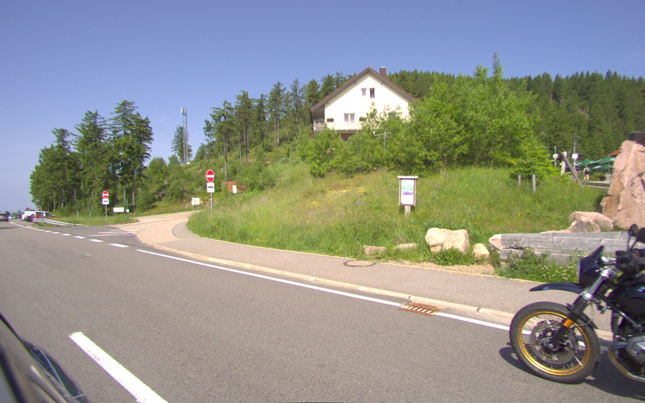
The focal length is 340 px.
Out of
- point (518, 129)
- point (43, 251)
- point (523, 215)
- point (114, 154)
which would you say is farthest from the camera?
point (114, 154)

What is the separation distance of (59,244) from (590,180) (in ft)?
68.9

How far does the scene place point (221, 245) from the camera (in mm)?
11707

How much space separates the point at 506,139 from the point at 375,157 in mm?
7823

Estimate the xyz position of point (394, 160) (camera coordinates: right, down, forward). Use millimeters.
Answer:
(4795, -2390, 20747)

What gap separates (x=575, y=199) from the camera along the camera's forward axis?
10.3 metres

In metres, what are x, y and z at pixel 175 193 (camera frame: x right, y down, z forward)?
(-28.03, -1.32, 65.96)

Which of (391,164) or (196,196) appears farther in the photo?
(196,196)

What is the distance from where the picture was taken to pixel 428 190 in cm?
1316

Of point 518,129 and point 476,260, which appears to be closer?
point 476,260

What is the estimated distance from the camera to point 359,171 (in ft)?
75.4

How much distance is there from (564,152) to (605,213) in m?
13.6

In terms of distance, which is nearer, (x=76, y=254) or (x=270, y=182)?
(x=76, y=254)

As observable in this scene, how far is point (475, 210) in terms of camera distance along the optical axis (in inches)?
402

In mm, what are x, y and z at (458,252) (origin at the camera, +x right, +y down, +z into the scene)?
(3114, 1112, 7424)

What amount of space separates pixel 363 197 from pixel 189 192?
6284 centimetres

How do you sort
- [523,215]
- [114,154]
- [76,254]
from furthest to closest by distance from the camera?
[114,154] → [76,254] → [523,215]

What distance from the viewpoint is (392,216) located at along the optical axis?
10074 mm

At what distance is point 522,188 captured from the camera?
11259mm

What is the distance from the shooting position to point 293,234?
11.1 metres

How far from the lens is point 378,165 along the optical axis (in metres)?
21.0

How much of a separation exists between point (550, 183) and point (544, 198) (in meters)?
1.75

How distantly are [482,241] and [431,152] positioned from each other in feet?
29.4
